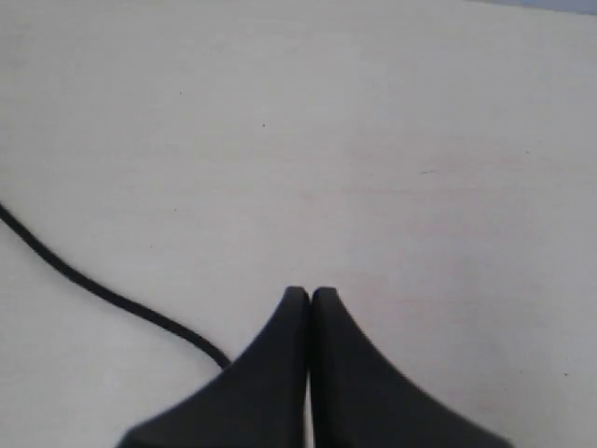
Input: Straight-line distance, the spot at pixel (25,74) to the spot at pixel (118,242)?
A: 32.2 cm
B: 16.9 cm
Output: B: 16.9 cm
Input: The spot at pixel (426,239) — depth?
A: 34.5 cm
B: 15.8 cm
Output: A: 34.5 cm
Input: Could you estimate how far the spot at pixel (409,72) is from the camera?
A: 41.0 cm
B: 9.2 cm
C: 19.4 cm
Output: A: 41.0 cm
